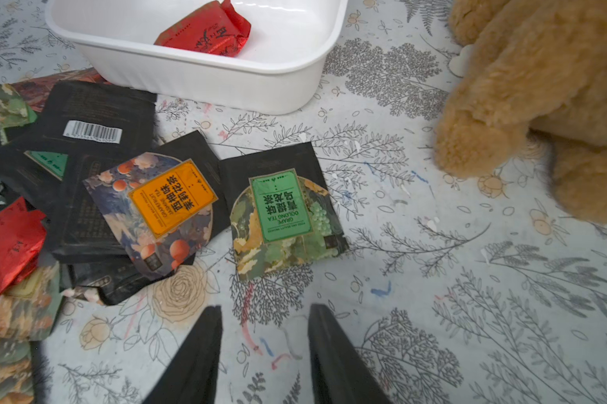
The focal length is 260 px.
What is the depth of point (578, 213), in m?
0.183
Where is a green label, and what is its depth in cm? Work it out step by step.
Pixel: (277, 194)
Edge pixels: (273, 174), (288, 237)
Size in pixels = sqrt((288 - 273)^2 + (237 - 174)^2) = 65 px
Real size ≈ 4.8 cm
Depth = focal length * real size / size in pixels = 260 * 4.8 / 65 = 19.2 cm
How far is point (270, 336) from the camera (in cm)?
16.4
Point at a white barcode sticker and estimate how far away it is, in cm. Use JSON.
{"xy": [79, 129], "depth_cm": 20.0}
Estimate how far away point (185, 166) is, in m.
0.204
